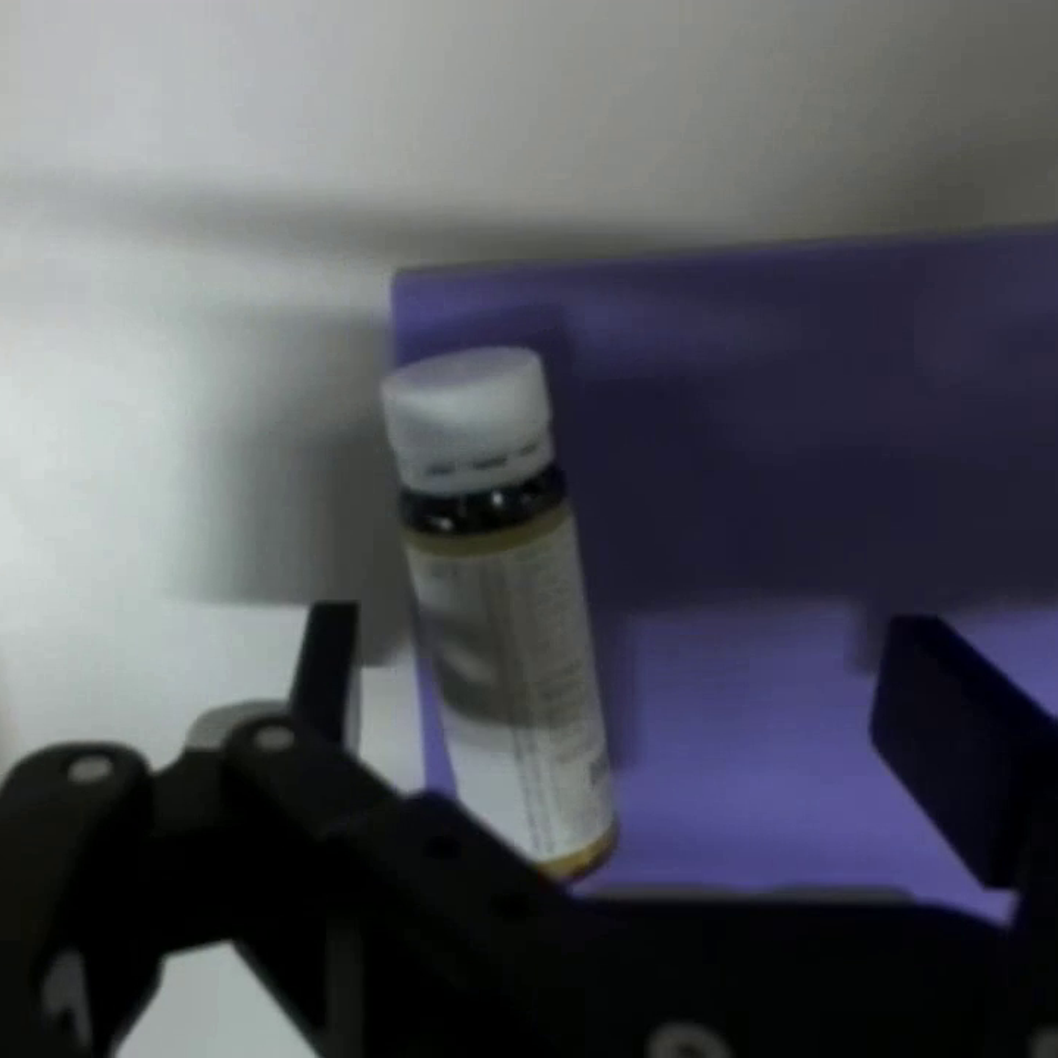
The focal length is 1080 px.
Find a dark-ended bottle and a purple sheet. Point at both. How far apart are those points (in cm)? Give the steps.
Dark-ended bottle: pixel (488, 523), depth ≈ 13.9 cm
Purple sheet: pixel (1004, 428), depth ≈ 16.3 cm
Gap in the image plane ≈ 8.1 cm
Depth gap = 16.3 - 13.9 = 2.4 cm
Straight-line distance = sqrt(gap in the image plane^2 + depth gap^2) = sqrt(8.1^2 + 2.4^2) = 8.4 cm
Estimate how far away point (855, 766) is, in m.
0.186
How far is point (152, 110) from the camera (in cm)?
14.2
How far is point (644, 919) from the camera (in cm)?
8.9
